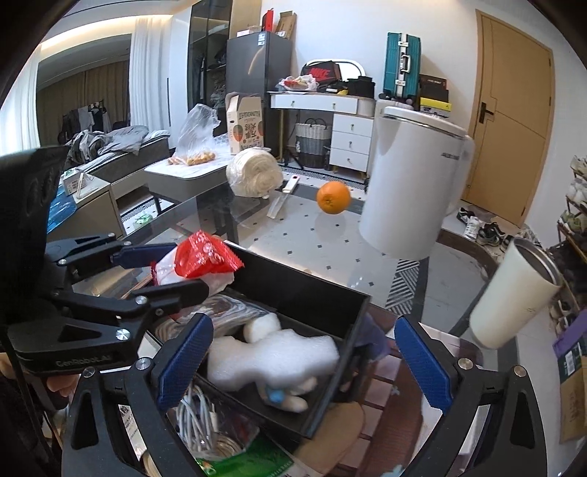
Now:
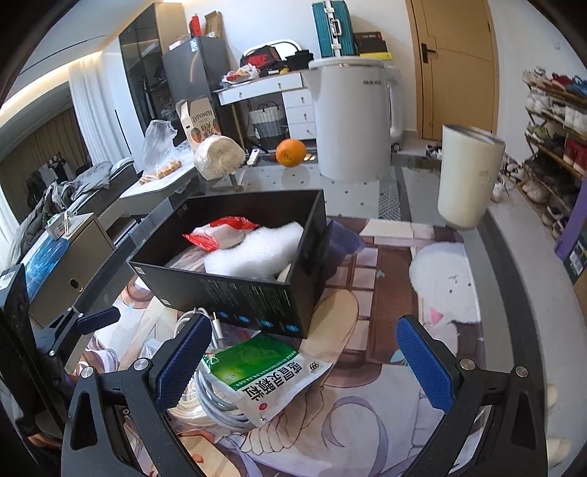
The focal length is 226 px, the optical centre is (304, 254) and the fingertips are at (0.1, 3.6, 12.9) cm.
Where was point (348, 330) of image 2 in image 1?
[347, 446]
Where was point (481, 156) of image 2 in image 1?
[537, 293]
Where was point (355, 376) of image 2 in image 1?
out of view
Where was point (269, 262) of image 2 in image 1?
[284, 379]
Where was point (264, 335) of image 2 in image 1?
[263, 437]
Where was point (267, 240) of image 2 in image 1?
[290, 351]
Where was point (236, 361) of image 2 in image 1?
[232, 471]
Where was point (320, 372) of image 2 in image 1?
out of view
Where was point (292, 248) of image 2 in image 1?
[317, 371]
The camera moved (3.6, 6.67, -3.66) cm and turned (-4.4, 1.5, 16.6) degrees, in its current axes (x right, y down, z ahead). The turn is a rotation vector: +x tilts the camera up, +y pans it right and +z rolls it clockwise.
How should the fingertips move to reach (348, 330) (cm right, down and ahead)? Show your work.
Same point in image 1: (347, 446)
Lens distortion: too large to triangulate
Depth ≈ 18.1 cm
Right of the camera ≈ 3.7 cm
Down from the camera ≈ 6.4 cm
Offset = (right, down, depth) - fingertips = (3.7, 6.4, 18.1) - (0.1, 3.6, 12.9) = (3.6, 2.8, 5.2) cm
Between the fingers? no
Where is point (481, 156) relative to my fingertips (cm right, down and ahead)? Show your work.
Same point in image 1: (537, 293)
Lens distortion: too large to triangulate
Depth ≈ 16.8 cm
Right of the camera ≈ 18.9 cm
Down from the camera ≈ -10.5 cm
Offset = (right, down, depth) - fingertips = (18.9, -10.5, 16.8) - (0.1, 3.6, 12.9) = (18.8, -14.1, 3.9) cm
Between the fingers? no
